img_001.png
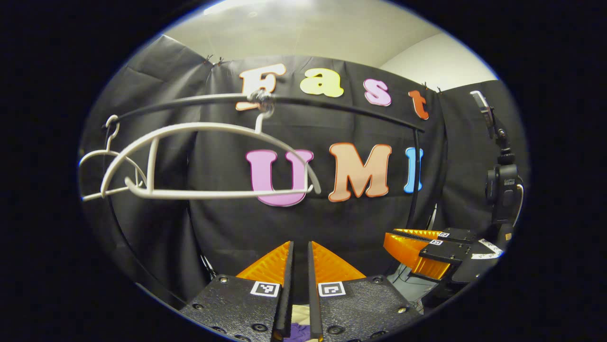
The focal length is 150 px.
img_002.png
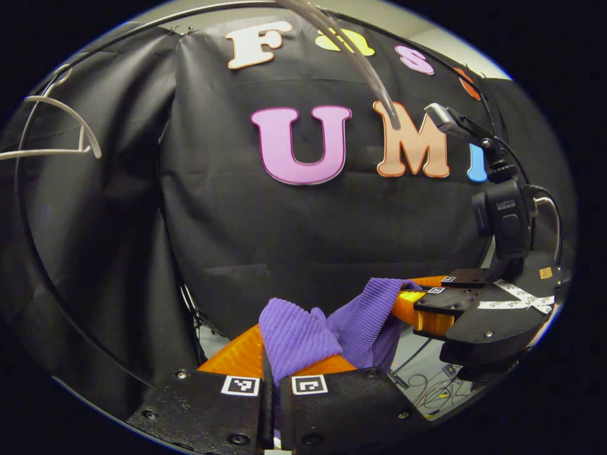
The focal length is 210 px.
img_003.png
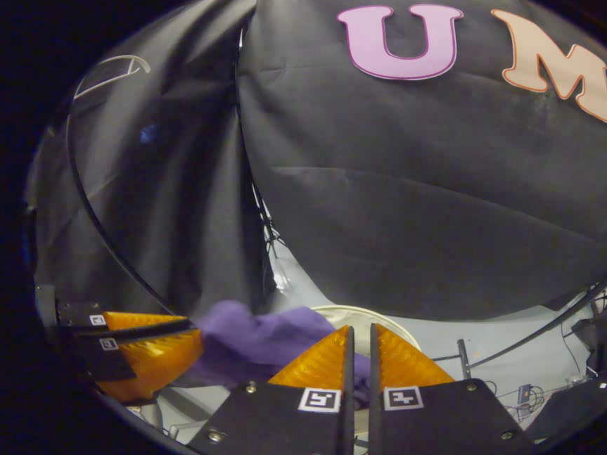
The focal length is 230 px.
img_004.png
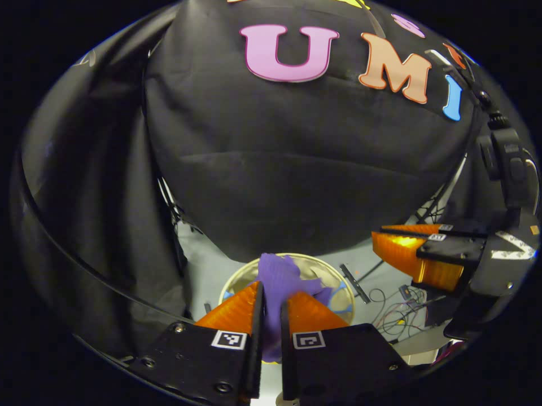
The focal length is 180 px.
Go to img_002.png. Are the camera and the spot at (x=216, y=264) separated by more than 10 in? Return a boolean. true
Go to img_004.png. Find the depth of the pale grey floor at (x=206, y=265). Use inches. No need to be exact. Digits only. 34
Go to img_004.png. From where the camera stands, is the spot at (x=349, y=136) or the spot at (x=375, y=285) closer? spot at (x=349, y=136)
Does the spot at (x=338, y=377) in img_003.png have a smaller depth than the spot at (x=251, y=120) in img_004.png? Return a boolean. true
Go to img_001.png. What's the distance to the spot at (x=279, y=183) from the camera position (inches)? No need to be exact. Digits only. 23
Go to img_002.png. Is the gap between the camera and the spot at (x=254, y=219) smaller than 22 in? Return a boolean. true
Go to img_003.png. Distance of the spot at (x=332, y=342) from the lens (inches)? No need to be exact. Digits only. 4
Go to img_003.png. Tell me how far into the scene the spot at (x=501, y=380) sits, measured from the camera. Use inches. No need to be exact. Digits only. 15
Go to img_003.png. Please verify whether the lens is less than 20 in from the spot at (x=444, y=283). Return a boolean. false
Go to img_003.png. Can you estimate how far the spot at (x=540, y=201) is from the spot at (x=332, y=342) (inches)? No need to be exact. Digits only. 24
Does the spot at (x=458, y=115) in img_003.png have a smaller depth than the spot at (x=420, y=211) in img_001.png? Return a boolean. true
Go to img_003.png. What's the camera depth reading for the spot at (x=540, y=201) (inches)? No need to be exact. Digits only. 13
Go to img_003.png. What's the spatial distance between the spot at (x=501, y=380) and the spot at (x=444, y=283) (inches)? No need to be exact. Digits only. 21
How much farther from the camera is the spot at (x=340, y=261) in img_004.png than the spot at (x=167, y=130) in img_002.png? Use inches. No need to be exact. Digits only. 22
